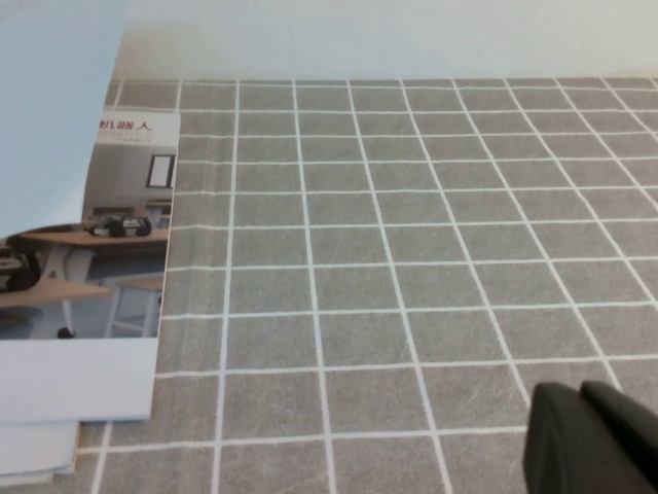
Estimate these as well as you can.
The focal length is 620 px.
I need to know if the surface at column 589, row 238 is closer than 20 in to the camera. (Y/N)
Y

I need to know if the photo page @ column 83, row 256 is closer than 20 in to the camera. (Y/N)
Y

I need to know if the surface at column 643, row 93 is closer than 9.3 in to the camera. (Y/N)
N

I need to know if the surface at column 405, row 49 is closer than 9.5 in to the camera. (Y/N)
N

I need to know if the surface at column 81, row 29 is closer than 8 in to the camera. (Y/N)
N

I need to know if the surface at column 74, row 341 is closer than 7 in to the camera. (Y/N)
N

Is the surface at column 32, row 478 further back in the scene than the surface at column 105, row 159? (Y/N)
N

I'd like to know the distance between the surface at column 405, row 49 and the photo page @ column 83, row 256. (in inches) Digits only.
12.6

